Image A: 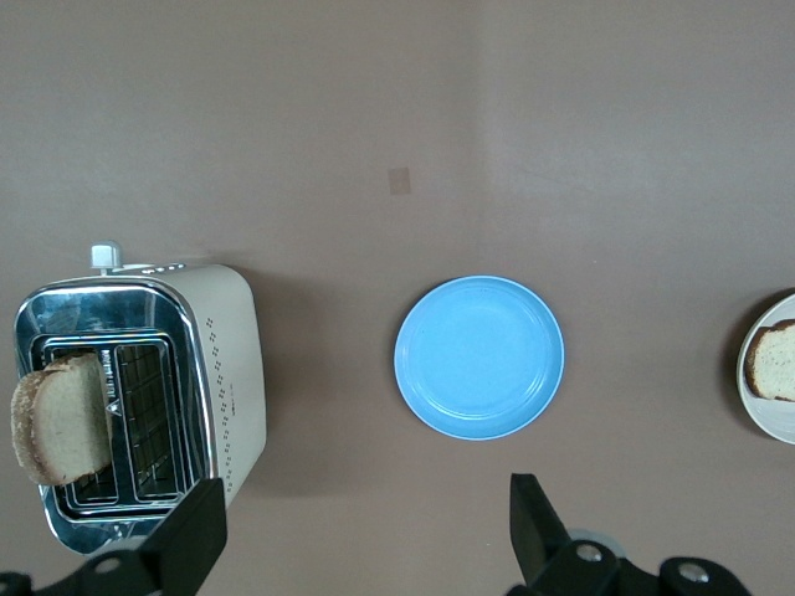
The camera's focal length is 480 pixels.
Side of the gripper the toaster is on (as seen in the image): left
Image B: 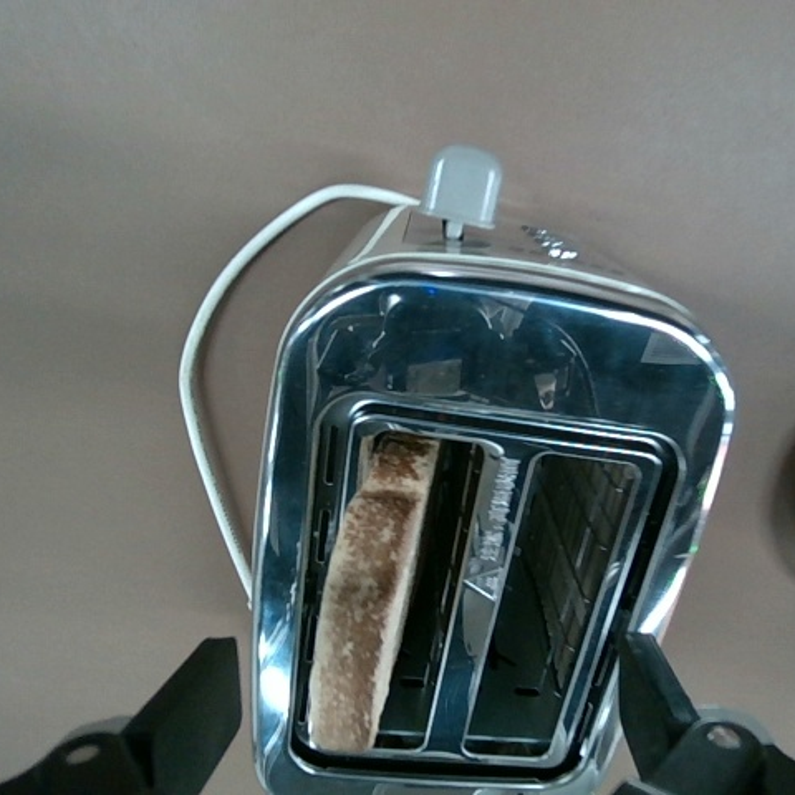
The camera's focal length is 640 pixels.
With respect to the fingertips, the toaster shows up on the right side of the frame.
